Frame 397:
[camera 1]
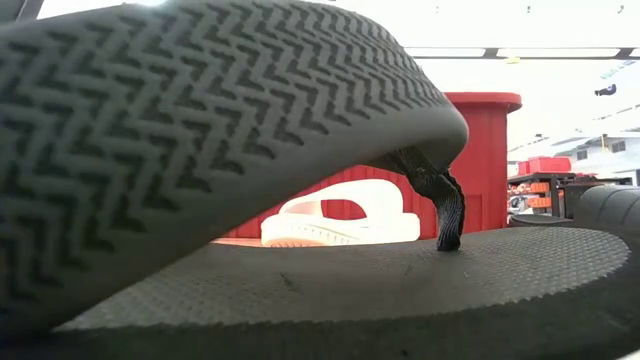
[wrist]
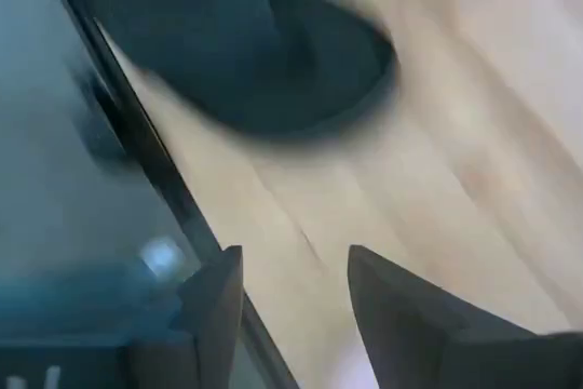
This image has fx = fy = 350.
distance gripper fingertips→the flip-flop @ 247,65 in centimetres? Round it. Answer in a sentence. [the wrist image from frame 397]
The flip-flop @ 247,65 is located 14 cm from the end effector's fingertips.
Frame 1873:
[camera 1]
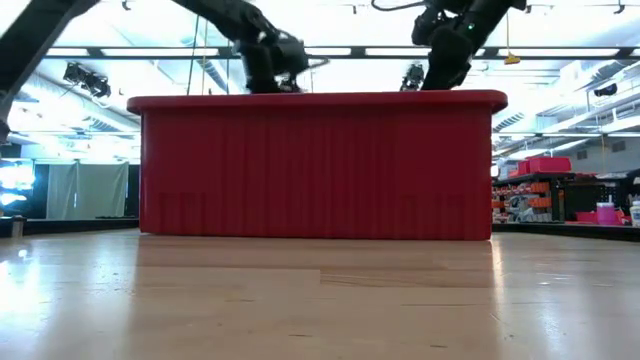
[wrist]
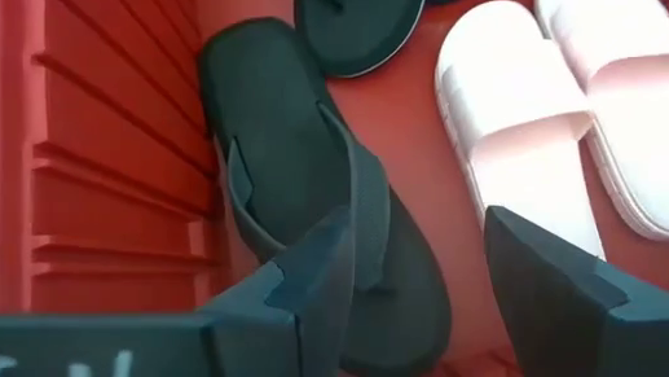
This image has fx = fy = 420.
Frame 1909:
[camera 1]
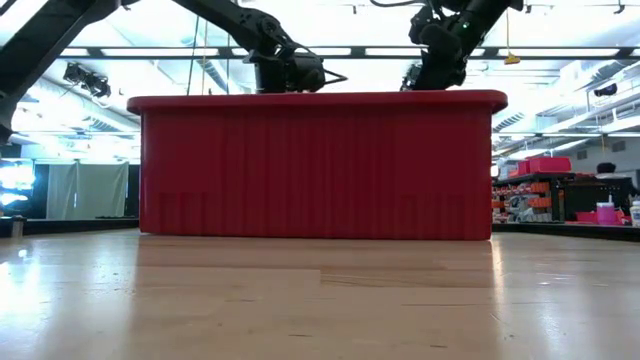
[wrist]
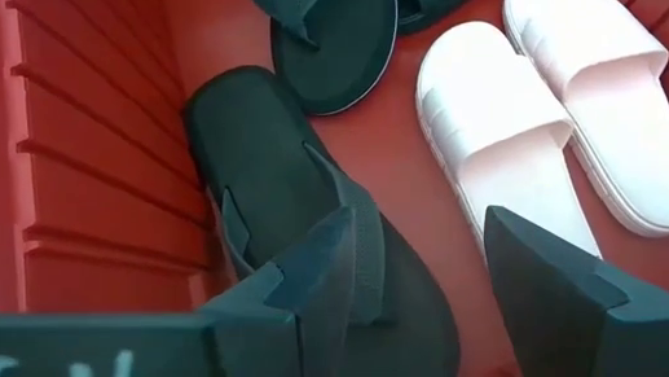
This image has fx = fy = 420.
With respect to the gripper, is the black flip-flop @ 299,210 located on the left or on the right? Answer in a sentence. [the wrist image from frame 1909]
In the photo, the black flip-flop @ 299,210 is found to the left of the gripper.
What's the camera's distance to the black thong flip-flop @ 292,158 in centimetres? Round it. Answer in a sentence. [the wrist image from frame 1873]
Looking through the camera, the black thong flip-flop @ 292,158 is about 30 cm away.
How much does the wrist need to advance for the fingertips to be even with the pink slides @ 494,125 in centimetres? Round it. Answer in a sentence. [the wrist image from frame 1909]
The forward distance from the fingertips along the approach axis to the pink slides @ 494,125 is 19 cm.
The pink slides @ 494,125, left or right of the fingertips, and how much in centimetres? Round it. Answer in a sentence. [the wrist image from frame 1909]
The left-right offset of the pink slides @ 494,125 with respect to the end effector is 7 cm right.
